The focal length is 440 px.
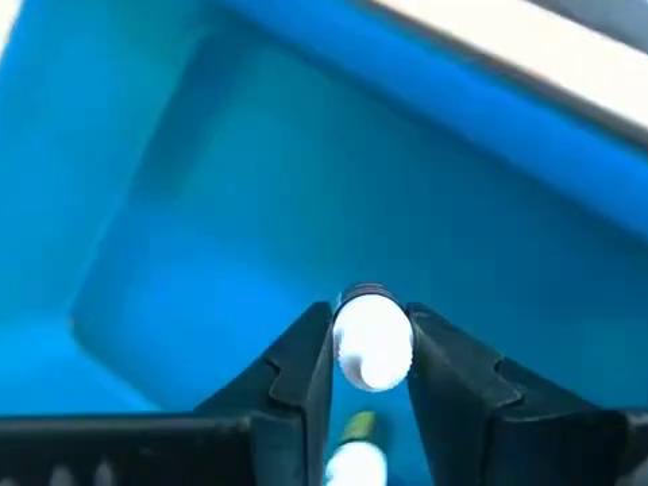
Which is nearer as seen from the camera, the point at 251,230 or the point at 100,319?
the point at 251,230

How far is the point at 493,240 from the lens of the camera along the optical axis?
16.0cm

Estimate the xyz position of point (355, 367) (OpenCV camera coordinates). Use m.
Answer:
(0.006, 0.025, 0.089)

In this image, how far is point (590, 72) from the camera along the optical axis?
147 mm

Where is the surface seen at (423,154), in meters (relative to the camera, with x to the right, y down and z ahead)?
(0.037, -0.033, 0.164)

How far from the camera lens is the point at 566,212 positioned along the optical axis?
152 millimetres

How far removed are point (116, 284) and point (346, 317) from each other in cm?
15.0

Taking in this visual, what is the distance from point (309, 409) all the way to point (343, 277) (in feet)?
0.37

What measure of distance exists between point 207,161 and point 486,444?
160 millimetres

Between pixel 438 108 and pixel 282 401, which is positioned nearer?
pixel 282 401

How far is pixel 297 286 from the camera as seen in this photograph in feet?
0.60

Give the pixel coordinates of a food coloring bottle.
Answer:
(373,342)

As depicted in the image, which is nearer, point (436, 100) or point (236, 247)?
point (436, 100)

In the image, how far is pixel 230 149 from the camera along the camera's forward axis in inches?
7.28

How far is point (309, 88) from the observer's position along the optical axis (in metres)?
0.17

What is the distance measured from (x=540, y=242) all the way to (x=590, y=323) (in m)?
0.03

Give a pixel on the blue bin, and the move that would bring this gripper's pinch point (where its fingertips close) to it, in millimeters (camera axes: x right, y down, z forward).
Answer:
[162, 177], offset (-83, -48, 85)

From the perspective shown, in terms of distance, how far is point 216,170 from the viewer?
0.615 ft

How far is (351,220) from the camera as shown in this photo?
174 millimetres
